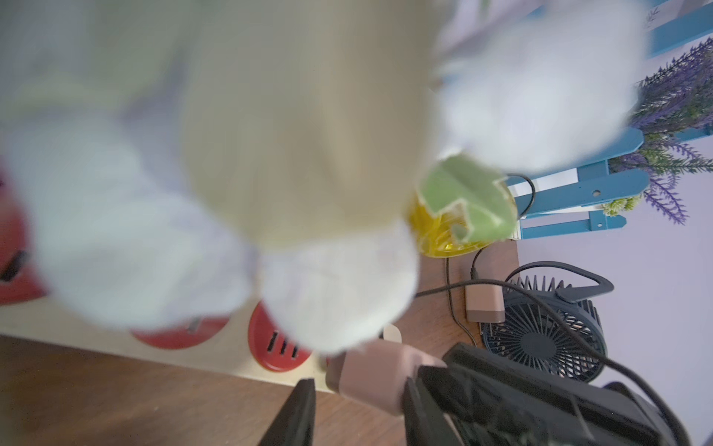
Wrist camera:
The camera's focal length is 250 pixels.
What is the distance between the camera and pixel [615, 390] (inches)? About 5.1 in
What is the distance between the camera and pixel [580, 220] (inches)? About 18.6 in
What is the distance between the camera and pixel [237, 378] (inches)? About 5.3 in
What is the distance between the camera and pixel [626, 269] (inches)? About 19.3 in
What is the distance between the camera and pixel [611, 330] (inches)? About 19.8 in
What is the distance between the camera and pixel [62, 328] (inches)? About 3.6 in
